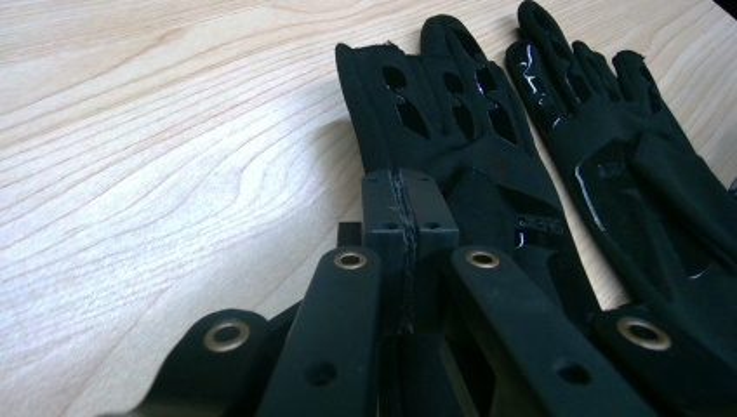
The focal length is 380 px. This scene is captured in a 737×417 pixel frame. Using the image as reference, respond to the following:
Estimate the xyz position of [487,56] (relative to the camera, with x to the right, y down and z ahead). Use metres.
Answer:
(0.065, -0.083, 0.205)

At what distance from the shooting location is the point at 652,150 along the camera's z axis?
184mm

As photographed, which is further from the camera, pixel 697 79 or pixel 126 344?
pixel 697 79

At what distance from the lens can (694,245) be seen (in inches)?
6.95

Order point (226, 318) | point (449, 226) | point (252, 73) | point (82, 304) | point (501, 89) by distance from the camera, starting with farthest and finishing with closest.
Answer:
point (501, 89) > point (252, 73) > point (82, 304) > point (449, 226) > point (226, 318)

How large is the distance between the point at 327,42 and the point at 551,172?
0.124 metres

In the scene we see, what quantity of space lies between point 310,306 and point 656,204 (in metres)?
0.188

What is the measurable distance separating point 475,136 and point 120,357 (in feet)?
0.485

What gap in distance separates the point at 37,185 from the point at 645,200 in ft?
0.793

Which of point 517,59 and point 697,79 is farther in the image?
point 697,79

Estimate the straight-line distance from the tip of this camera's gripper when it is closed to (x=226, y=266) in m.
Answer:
0.058

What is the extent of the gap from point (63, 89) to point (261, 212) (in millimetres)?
82

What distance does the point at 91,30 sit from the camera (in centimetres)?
14.5

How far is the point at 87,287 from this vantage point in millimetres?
107

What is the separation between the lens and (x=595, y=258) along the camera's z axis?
0.167 metres

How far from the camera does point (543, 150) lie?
0.620 ft

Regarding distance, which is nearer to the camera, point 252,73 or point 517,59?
point 252,73

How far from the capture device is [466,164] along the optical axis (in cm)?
15.3

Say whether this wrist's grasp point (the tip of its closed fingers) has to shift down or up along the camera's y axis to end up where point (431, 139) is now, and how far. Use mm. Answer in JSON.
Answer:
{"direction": "up", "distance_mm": 29}

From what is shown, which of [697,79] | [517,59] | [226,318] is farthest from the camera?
[697,79]

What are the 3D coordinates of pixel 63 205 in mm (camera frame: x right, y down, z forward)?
(-94, -1, 115)

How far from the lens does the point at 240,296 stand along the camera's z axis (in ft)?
0.386

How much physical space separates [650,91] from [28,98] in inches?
11.30

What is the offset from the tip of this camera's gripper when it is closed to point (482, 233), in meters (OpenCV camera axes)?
(0.032, 0.007, 0.026)

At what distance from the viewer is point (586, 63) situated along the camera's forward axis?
8.16 inches

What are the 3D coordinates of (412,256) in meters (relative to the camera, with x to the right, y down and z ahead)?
(0.010, 0.011, 0.086)

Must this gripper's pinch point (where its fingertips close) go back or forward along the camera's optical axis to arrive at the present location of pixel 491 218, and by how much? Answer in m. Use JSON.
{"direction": "forward", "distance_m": 0.031}
